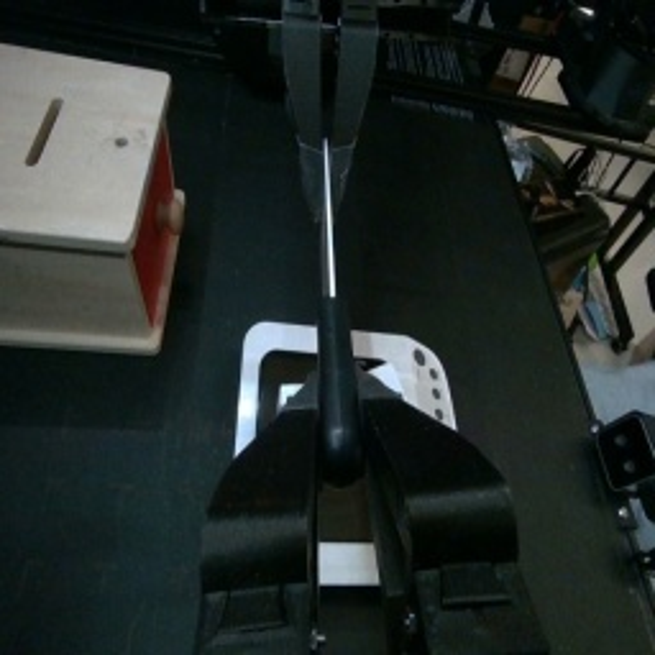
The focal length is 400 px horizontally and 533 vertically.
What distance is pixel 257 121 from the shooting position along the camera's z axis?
519mm

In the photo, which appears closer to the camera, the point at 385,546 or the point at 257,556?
the point at 257,556

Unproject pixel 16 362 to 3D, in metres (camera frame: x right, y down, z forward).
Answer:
(-0.248, 0.019, 0.321)

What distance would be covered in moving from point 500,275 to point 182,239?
0.370 metres

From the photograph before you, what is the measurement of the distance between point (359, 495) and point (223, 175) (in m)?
0.311

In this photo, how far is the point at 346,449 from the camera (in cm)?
10.9

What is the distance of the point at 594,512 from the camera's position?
367 mm

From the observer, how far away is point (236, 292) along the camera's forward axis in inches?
15.53

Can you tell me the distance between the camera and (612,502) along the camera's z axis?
0.375 m

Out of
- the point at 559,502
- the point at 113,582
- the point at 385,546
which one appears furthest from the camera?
the point at 559,502

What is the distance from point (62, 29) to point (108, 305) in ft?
1.294

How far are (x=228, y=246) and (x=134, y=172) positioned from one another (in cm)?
12.6

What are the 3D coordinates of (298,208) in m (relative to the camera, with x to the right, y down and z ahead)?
(-0.026, -0.106, 0.463)

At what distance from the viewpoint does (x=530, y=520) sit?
352mm

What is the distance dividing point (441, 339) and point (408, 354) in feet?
0.204

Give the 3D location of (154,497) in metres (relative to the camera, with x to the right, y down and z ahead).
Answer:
(-0.124, 0.094, 0.296)

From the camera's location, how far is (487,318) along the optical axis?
44.9cm

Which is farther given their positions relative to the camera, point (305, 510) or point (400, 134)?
point (400, 134)

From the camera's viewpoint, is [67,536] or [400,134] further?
[400,134]

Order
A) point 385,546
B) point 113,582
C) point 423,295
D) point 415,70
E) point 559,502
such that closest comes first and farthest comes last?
1. point 385,546
2. point 113,582
3. point 559,502
4. point 423,295
5. point 415,70

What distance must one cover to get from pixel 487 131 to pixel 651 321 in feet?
2.638

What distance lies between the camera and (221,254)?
16.22 inches

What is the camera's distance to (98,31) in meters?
0.539
